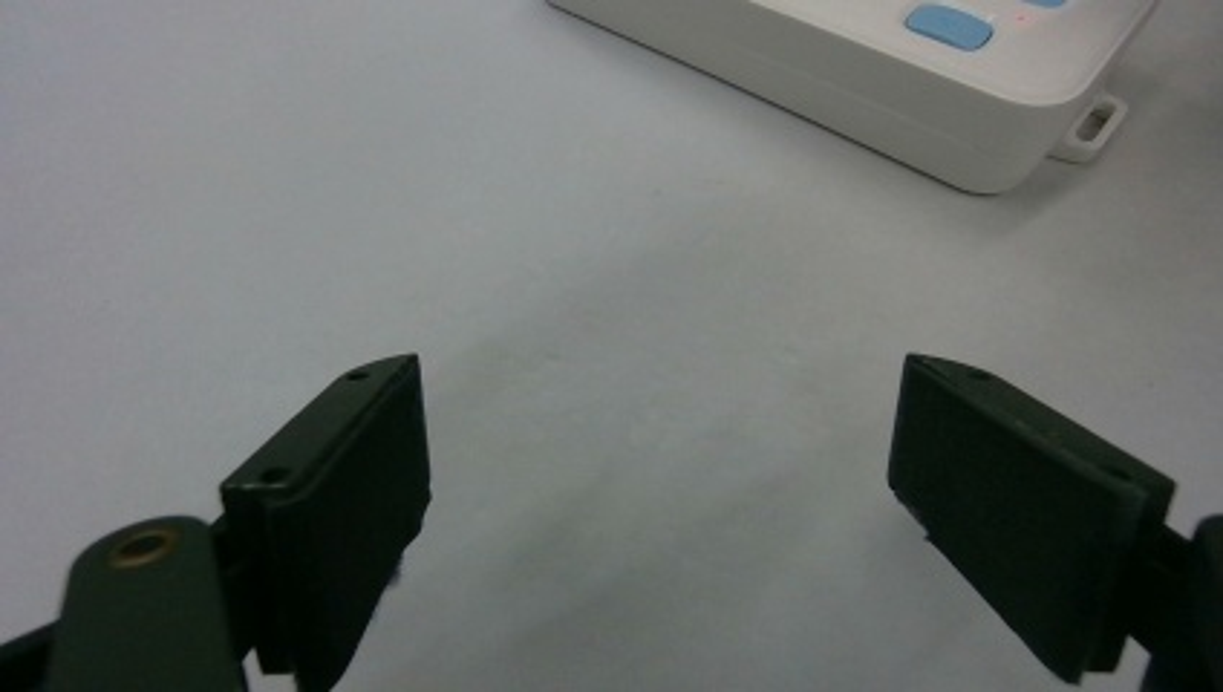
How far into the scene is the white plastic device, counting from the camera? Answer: about 13.2 cm
